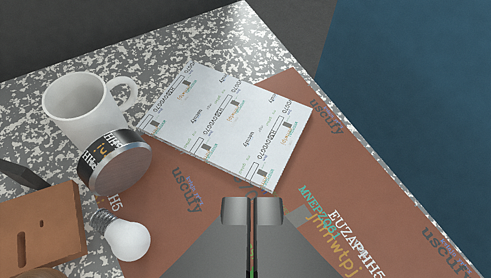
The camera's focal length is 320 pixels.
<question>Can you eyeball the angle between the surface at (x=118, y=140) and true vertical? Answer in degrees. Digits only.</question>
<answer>67</answer>
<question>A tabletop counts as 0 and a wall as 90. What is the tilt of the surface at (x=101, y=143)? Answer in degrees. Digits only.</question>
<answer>0</answer>
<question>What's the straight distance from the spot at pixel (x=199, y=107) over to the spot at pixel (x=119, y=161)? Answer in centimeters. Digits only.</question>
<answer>15.3</answer>
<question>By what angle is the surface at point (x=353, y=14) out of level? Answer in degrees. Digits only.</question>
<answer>90</answer>
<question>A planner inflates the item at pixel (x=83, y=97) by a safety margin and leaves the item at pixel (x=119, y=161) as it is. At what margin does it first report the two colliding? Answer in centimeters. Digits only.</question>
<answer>2.9</answer>
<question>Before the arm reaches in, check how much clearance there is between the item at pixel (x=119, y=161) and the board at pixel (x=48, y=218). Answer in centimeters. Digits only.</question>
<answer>2.3</answer>
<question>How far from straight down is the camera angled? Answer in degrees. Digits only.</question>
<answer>31</answer>
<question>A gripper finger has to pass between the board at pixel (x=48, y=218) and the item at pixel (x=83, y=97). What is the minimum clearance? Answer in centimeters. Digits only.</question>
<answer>4.4</answer>
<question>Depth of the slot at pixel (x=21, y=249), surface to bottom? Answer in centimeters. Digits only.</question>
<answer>1.4</answer>
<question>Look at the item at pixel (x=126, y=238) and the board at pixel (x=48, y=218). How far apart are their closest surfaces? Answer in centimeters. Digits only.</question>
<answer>1.5</answer>
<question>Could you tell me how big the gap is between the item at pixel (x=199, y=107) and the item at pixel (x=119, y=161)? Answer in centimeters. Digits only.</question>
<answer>3.0</answer>
